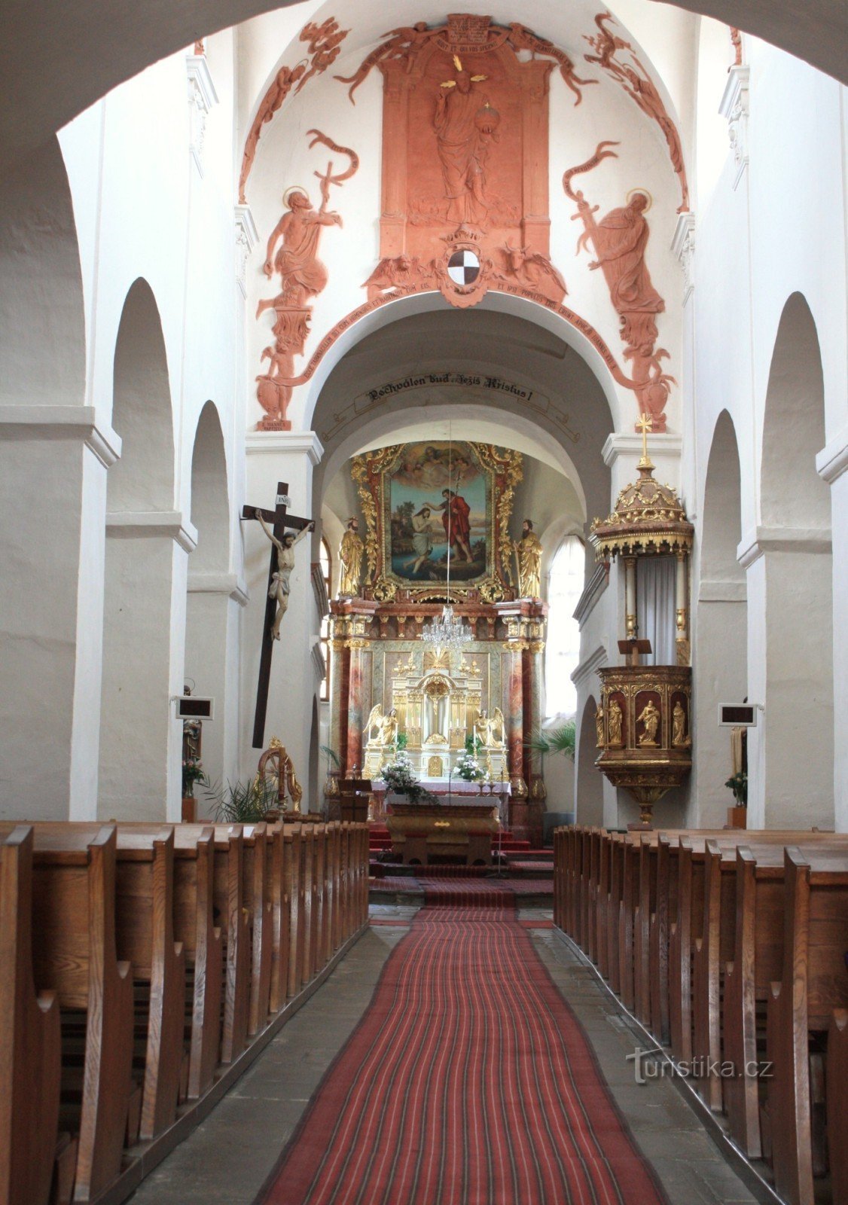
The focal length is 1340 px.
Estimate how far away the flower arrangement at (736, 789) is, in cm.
1083.6
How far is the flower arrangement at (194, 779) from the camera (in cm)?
1125.8
